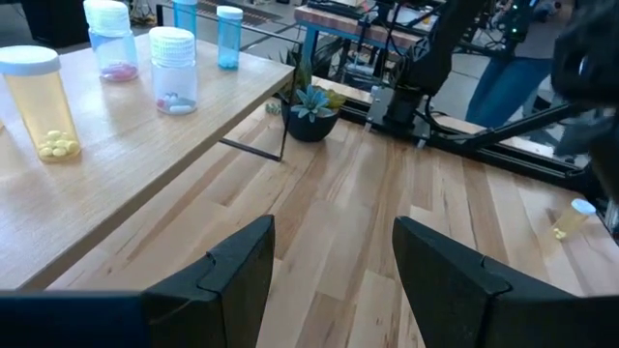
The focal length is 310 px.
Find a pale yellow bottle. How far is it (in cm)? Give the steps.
Location: (29, 62)
Edge pixels: (25, 45), (52, 161)
Size in the image = sqrt((52 - 25)^2 + (161 - 45)^2) = 119 px
Actual size: about 6.6 cm
Distance from the camera = focal length * actual size / size in the image = 310 * 6.6 / 119 = 17.2 cm
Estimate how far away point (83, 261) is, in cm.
30.1
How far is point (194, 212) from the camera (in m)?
0.378
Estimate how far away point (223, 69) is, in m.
0.361
